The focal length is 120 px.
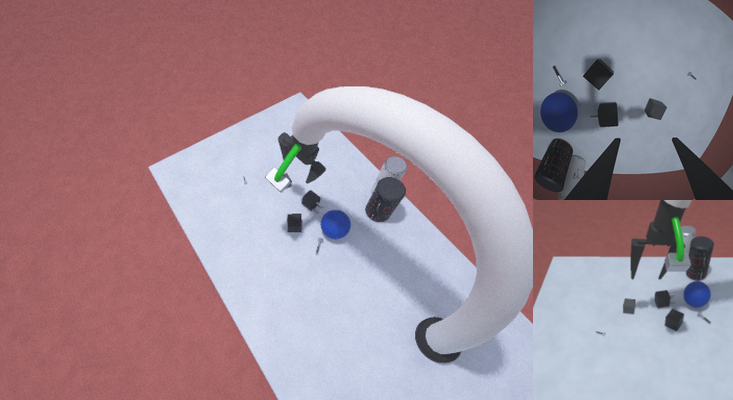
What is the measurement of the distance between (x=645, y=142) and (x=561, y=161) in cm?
20.8

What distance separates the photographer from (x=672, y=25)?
192 millimetres

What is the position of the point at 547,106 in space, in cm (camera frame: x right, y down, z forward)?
(-13.4, 1.1, 15.0)

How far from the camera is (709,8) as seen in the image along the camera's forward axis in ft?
0.587

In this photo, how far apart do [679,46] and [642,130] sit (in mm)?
206

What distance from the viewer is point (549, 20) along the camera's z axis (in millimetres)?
151

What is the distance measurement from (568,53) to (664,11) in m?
0.201

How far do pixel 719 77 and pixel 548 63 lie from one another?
16.10 inches

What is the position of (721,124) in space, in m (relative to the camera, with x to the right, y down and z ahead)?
(1.550, 0.437, 1.594)

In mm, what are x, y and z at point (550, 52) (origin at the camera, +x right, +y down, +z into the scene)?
(-163, -92, 176)

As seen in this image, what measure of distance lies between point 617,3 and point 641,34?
78 millimetres

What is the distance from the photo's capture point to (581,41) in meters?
0.181

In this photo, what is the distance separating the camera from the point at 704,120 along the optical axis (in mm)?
295

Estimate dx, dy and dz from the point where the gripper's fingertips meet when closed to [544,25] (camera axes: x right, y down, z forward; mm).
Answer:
(-195, -197, 14)

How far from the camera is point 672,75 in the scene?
9.10 inches

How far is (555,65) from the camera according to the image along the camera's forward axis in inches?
7.37

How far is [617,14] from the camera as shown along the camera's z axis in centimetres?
17.2

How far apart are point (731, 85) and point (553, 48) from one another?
471 millimetres

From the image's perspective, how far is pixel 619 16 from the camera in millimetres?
174

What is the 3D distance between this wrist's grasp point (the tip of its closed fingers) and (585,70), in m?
0.161
